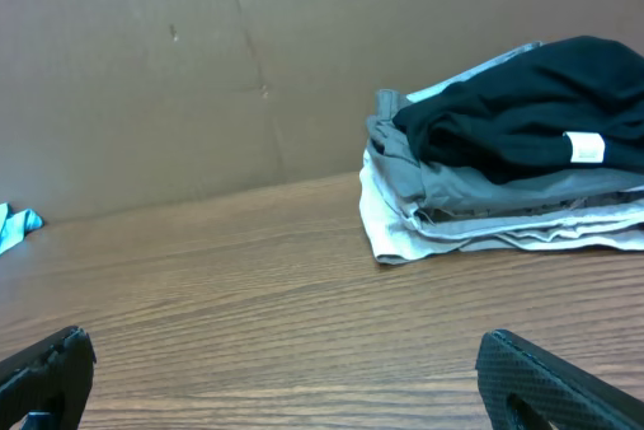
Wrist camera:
In the pointing direction, the distance still to close between the jaws and the small white tag at (586, 141) is 0.276 m.
Compared with the fingertips, the small white tag at (586, 141) sits off to the side by 0.262 m right.
